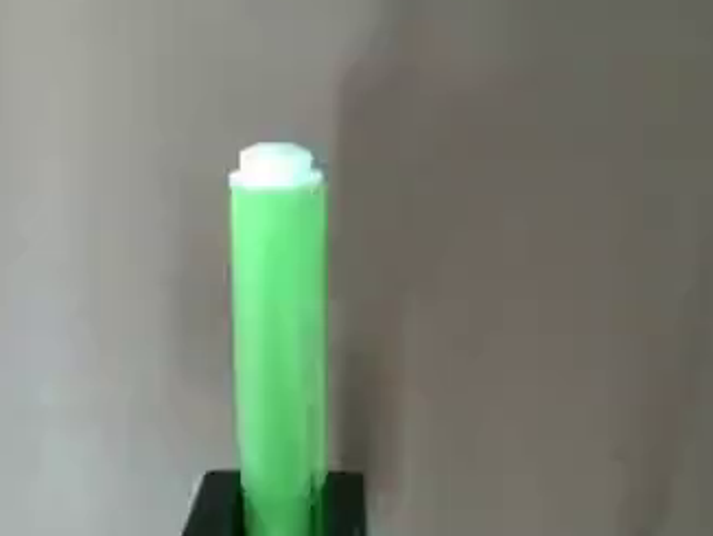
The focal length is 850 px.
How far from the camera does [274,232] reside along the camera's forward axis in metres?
0.136

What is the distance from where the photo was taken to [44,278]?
0.204 meters

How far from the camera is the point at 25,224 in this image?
0.201 metres

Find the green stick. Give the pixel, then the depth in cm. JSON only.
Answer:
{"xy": [281, 408], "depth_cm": 14.1}

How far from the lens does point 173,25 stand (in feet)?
0.635

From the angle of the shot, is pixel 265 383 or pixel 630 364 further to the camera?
pixel 630 364

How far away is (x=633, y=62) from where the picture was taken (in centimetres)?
19.4

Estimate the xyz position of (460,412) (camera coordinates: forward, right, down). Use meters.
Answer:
(0.209, 0.025, 0.035)

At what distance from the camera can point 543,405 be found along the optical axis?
0.208 meters

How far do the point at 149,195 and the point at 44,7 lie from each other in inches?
1.95

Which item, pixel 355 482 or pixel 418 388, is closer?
pixel 355 482

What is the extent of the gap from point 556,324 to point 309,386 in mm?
83

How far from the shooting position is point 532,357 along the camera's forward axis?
206mm

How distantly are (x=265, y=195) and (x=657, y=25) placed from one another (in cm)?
11.0

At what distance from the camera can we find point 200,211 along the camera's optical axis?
202mm

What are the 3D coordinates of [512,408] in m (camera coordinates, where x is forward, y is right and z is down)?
(0.208, 0.038, 0.034)

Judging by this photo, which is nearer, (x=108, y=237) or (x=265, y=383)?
(x=265, y=383)

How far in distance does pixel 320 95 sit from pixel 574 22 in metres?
0.060
